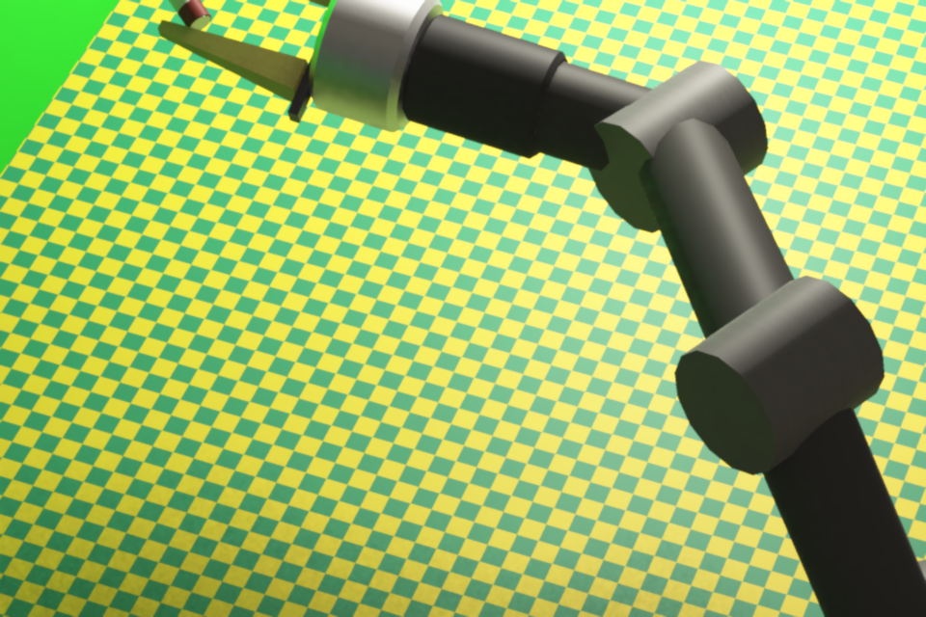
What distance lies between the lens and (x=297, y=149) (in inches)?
79.28

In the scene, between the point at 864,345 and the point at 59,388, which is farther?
the point at 59,388

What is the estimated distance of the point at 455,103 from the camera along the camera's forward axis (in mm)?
1744

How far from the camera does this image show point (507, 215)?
1.976 meters

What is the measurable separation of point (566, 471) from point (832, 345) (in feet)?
1.170

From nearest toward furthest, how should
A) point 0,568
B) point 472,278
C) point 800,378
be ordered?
point 800,378
point 0,568
point 472,278

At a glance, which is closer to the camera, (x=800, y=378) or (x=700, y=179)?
(x=800, y=378)

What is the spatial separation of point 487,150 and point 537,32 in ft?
0.366

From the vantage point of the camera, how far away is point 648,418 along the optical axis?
6.120 ft

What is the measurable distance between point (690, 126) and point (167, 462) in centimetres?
35.7

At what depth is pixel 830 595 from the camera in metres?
1.544

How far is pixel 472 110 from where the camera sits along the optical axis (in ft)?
5.717

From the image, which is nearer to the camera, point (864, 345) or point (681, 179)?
point (864, 345)

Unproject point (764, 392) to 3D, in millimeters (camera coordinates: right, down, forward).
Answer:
(134, 38, 1487)

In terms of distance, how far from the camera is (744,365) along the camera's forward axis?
149.1cm

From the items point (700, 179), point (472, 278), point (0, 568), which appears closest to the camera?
point (700, 179)

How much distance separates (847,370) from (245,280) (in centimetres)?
52.5

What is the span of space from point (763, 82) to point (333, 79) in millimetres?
396

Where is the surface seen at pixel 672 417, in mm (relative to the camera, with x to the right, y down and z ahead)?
(117, 61, 1866)

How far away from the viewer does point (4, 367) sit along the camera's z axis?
189.1cm

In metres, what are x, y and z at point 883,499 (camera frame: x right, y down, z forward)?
(0.193, 0.088, 1.536)

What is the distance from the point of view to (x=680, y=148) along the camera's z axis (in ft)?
5.543

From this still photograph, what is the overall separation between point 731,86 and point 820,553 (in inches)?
11.94
